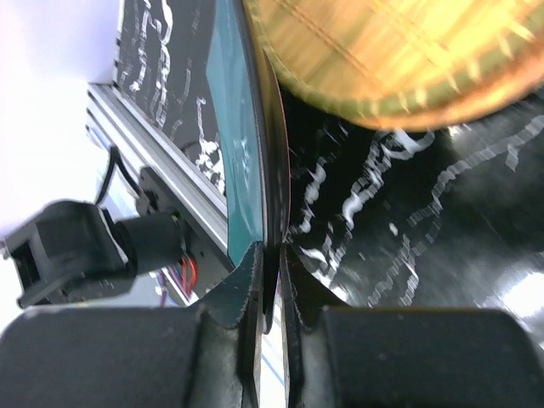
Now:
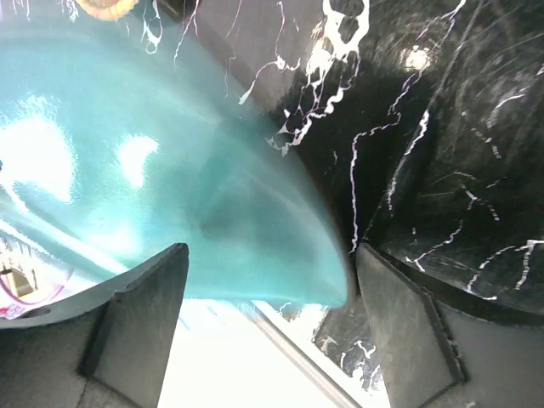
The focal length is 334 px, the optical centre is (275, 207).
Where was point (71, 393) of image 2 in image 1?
on the gripper
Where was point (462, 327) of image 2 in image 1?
on the gripper
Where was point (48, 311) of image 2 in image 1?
on the gripper
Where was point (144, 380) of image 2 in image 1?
on the gripper
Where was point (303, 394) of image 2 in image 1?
out of view
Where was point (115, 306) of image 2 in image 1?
on the gripper
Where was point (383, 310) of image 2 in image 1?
on the gripper
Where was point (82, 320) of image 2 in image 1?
on the gripper
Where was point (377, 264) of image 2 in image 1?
on the gripper
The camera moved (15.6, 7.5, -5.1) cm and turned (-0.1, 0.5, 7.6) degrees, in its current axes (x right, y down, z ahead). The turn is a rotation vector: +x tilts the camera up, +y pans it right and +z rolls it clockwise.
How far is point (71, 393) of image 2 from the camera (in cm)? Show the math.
Match in image 1: it moves with the camera, so can't triangulate
Depth by eye ≈ 6.7 cm
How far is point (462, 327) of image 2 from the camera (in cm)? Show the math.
Match in image 1: it moves with the camera, so can't triangulate
Depth by eye ≈ 6.6 cm
